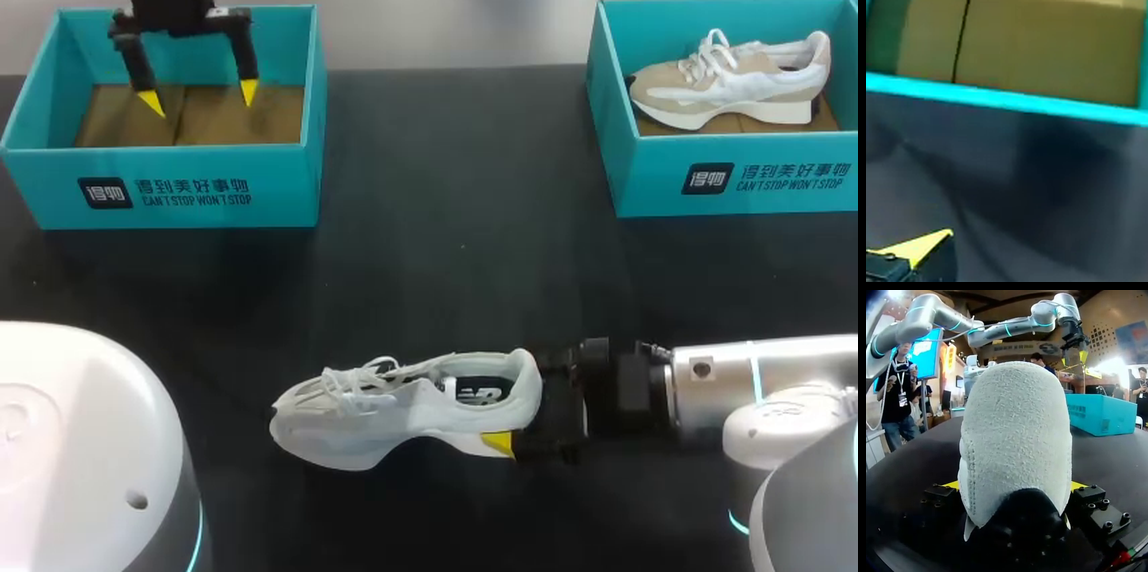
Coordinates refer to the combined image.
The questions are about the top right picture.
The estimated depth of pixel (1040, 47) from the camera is 33.3 cm.
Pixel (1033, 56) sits 33.5 cm from the camera.
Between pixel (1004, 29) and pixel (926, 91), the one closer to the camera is pixel (926, 91).
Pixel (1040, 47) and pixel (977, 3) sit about 9.4 cm from each other.
